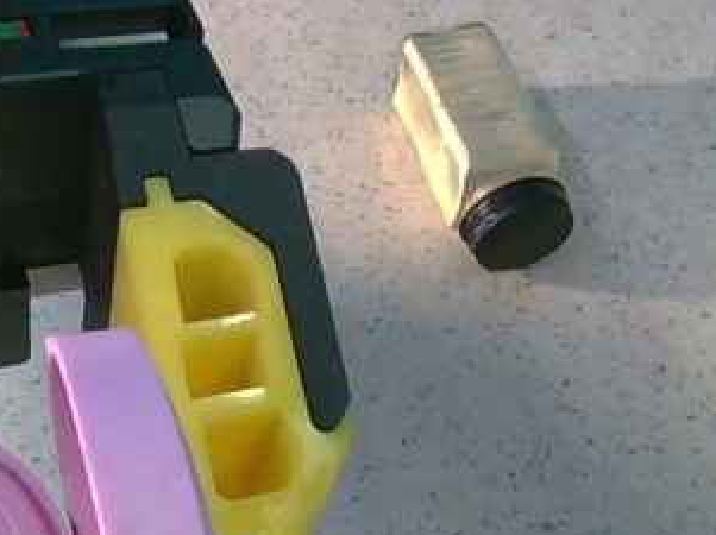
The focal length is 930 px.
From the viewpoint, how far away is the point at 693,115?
465 mm

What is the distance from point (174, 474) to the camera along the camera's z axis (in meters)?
0.067

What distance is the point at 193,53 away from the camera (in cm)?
13.6

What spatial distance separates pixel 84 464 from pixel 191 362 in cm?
4.8

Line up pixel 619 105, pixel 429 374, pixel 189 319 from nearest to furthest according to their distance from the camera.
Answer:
pixel 189 319
pixel 429 374
pixel 619 105

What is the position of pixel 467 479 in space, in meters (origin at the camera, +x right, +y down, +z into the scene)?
(0.040, 0.078, 0.346)

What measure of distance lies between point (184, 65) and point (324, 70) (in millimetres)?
340

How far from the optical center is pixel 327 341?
0.398 ft

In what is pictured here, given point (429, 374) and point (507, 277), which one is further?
point (507, 277)

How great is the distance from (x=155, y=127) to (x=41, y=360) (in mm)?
260

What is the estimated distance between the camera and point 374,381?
0.367 metres

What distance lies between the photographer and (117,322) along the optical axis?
0.418 feet

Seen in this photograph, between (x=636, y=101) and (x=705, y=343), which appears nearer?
(x=705, y=343)

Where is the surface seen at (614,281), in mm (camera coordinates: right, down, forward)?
(104, 7, 404)

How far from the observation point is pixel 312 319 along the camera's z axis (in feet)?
0.400

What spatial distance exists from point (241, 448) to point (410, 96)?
325mm

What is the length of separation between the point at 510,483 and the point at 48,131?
0.846 feet

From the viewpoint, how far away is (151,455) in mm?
67

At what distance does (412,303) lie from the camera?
0.390 m

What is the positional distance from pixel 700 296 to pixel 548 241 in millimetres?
68

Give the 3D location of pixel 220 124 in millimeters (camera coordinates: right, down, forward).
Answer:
(-19, -20, 130)

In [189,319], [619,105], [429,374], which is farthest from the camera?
[619,105]

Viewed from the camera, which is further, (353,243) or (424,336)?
(353,243)
